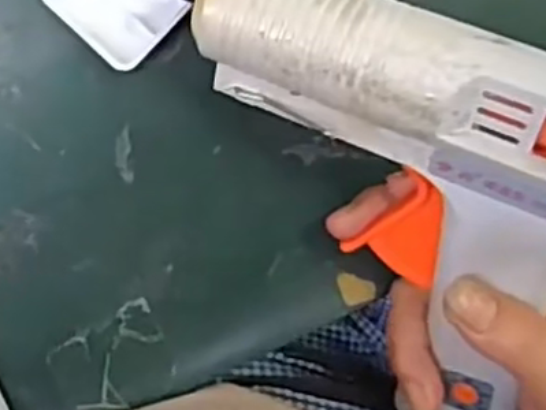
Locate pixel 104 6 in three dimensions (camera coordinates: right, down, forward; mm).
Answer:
(-62, -74, 333)

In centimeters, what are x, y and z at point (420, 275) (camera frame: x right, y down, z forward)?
(5.5, 2.6, 34.5)

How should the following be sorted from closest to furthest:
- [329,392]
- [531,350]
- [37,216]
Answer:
[531,350] < [37,216] < [329,392]

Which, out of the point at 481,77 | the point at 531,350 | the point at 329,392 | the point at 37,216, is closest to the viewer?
the point at 481,77

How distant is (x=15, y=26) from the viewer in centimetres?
34.0

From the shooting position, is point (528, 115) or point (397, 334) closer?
point (528, 115)

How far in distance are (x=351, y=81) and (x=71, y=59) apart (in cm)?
11.6

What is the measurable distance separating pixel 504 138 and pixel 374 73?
0.045m

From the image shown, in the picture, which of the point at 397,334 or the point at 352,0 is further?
the point at 397,334

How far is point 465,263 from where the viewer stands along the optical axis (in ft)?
1.057

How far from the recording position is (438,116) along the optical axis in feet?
0.934

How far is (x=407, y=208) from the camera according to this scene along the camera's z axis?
0.329 meters

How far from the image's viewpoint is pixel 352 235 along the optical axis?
1.124 feet

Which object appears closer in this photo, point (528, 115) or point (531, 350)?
point (528, 115)

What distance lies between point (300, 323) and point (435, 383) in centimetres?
5.8

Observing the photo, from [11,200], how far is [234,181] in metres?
0.087

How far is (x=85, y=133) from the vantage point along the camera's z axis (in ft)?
1.148

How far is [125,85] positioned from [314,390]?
0.500 feet

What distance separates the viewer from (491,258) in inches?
12.44

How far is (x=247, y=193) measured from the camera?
0.362m

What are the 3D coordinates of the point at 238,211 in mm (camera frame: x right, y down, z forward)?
(-14, 2, 363)

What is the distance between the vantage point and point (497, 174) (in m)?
0.296

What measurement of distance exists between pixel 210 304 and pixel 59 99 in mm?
100
